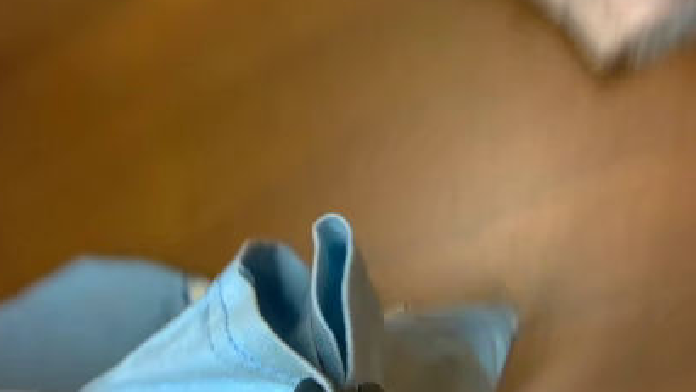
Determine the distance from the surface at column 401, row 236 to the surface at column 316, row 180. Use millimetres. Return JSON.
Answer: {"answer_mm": 88}
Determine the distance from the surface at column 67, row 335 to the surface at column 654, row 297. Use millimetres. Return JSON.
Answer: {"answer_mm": 490}
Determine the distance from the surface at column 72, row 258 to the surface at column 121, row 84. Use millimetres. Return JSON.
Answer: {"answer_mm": 183}
